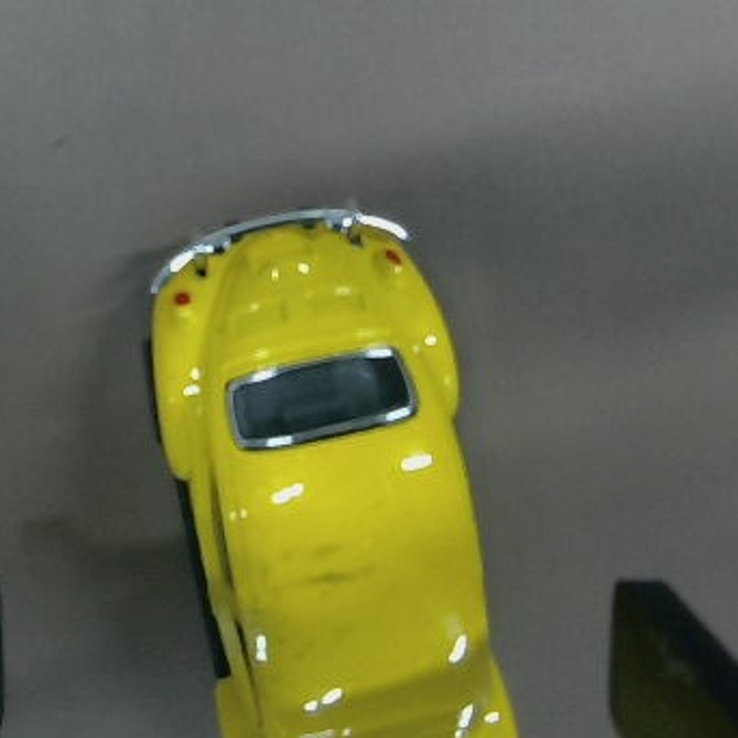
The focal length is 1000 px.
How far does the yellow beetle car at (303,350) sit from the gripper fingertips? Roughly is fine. About 2 inches from the yellow beetle car at (303,350).
